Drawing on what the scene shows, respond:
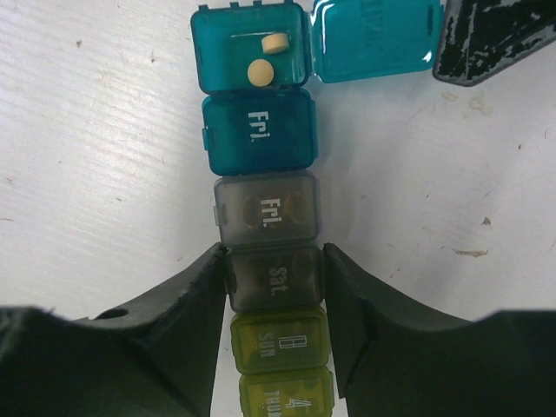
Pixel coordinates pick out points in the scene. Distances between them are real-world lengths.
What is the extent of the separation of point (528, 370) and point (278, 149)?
99 millimetres

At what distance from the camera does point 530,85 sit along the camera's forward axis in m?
0.141

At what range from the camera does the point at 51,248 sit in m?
0.153

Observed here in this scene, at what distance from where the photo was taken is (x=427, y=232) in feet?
0.511

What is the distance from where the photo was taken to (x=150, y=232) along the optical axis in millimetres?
152

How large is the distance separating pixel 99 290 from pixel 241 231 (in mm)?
82

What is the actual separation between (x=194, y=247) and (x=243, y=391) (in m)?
0.066

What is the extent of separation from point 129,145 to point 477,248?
164 mm

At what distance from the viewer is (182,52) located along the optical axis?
0.134m

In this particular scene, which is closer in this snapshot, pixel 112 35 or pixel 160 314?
pixel 160 314

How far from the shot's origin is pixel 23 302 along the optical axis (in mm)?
159

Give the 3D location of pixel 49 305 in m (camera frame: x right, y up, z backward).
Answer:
(-0.109, -0.045, -0.159)

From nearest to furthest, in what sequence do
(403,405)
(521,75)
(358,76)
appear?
1. (403,405)
2. (358,76)
3. (521,75)

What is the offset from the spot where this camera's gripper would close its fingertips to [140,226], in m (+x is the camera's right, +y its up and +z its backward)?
(-0.061, 0.011, -0.002)

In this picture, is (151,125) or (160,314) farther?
(151,125)

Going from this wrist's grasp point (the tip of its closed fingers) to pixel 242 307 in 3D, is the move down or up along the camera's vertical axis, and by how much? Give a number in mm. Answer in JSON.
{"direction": "down", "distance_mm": 21}

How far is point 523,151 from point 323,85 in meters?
0.094

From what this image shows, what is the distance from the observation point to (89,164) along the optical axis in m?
0.144

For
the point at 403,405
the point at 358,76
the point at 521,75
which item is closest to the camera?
the point at 403,405

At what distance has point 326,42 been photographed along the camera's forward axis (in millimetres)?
113

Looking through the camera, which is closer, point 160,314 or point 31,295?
point 160,314

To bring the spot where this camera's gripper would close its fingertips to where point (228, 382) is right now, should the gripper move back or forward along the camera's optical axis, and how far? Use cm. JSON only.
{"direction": "forward", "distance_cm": 2.4}

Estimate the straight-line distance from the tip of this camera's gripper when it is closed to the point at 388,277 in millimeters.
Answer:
57

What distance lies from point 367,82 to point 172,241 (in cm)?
10.9

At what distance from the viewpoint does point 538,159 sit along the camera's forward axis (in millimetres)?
149

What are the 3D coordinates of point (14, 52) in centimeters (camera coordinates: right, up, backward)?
(-10.5, 6.3, -13.2)

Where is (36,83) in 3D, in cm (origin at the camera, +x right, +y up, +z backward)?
(-9.8, 5.1, -13.5)
